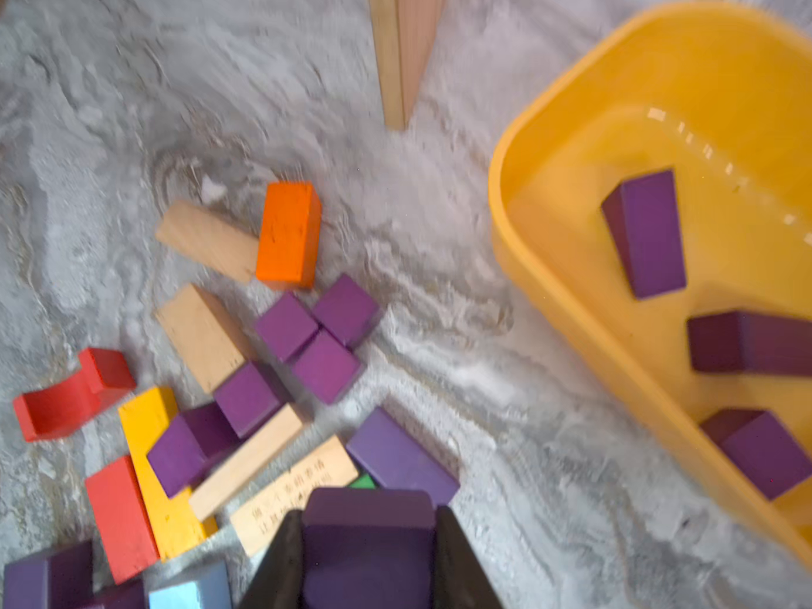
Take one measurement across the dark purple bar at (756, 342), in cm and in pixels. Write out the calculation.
True size ~ 2.9 cm
Opposite edges: (755, 373), (758, 313)
Size in the image = sqrt((758 - 755)**2 + (373 - 313)**2) = 60 px
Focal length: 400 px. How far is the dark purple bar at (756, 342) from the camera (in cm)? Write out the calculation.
Depth = focal length * true size / size in the image = 400 * 2.9 / 60 = 19.3 cm
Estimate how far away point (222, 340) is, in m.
0.232
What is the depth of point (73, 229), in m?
0.298
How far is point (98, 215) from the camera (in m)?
0.297
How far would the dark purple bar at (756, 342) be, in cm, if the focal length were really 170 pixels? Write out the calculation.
Depth = focal length * true size / size in the image = 170 * 2.9 / 60 = 8.2 cm
